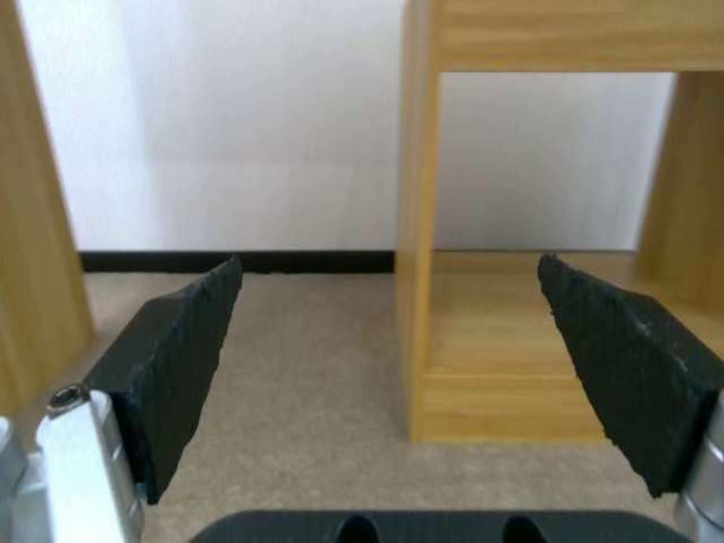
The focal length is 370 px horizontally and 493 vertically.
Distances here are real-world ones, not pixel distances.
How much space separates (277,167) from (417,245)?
55.2cm

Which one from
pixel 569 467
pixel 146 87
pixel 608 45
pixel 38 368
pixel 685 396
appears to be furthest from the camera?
pixel 146 87

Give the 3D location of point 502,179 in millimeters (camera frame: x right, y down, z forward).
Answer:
(348, -168, 902)

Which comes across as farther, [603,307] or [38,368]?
[38,368]

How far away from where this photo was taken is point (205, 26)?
82.3 centimetres

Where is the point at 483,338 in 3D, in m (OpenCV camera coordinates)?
(0.188, 0.079, 0.564)

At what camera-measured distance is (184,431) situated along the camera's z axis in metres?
0.088

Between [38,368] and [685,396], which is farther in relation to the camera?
[38,368]

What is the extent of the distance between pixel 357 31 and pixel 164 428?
33.84 inches

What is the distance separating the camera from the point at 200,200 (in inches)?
36.79

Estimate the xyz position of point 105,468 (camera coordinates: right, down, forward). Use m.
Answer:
(-0.042, 0.025, 0.060)

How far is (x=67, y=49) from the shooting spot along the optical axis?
839mm

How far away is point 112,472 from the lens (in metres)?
0.062

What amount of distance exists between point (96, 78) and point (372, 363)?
813mm

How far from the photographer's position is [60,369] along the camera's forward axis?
660mm

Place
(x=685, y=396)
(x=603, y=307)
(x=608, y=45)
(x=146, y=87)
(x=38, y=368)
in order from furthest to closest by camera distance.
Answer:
(x=146, y=87) > (x=38, y=368) > (x=608, y=45) > (x=603, y=307) > (x=685, y=396)

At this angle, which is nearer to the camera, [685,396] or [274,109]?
[685,396]

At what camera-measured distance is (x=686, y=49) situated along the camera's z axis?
1.201 feet

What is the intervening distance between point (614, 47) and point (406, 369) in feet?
1.292

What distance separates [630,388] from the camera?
0.087m

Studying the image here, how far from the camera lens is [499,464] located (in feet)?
1.624

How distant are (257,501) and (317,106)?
2.147 ft

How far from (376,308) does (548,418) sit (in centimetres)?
40.4
